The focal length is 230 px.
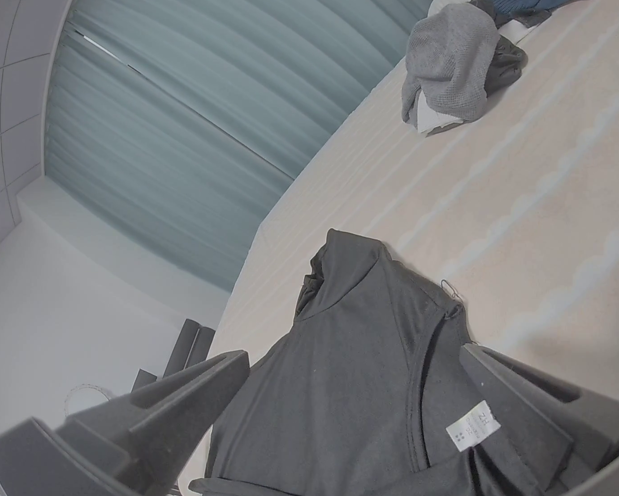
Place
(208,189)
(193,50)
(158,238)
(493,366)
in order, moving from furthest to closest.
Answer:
(158,238)
(208,189)
(193,50)
(493,366)

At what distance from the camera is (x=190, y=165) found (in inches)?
66.81

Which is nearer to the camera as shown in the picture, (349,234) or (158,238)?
(349,234)

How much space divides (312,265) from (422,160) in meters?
0.25

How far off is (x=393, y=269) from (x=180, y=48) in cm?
183.2

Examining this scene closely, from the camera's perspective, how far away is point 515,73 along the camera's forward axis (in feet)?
0.60

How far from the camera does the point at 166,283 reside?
2350 mm

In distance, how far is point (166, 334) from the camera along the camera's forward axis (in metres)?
2.12

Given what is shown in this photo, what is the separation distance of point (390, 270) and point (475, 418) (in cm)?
15.0

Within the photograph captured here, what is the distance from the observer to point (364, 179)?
452 millimetres

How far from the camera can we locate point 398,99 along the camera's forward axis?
55.1 centimetres

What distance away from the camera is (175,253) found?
2366mm

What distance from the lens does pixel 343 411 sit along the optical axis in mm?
197

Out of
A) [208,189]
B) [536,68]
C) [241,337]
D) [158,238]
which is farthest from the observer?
[158,238]

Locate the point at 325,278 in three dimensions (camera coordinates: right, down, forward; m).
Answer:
(0.024, 0.047, 0.357)

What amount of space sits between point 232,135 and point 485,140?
163.7cm

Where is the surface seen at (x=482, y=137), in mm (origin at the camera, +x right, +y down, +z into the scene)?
(199, -131, 209)

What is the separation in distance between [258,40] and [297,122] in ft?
1.88

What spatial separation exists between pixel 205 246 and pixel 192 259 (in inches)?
11.69

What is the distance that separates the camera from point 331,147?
1009 mm

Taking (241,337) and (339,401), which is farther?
(241,337)

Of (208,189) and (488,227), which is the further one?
(208,189)

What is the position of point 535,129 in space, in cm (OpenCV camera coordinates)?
(21.8, -11.6, 14.4)
